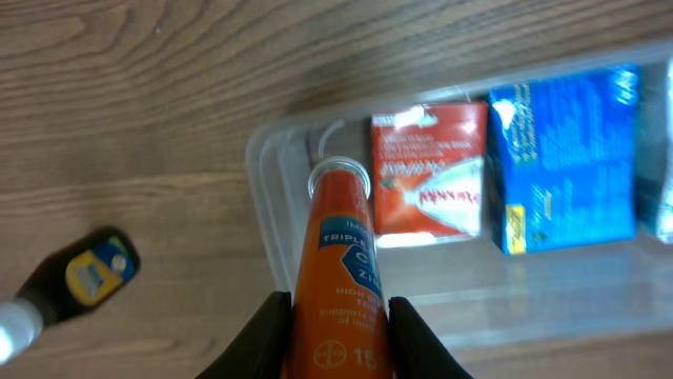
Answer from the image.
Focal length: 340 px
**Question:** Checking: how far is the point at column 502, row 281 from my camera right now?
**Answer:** 27.7 cm

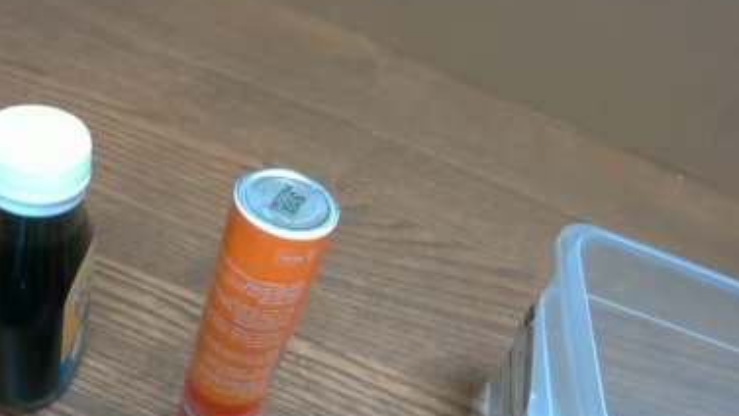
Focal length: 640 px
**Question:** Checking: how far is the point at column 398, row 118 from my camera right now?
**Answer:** 51.6 cm

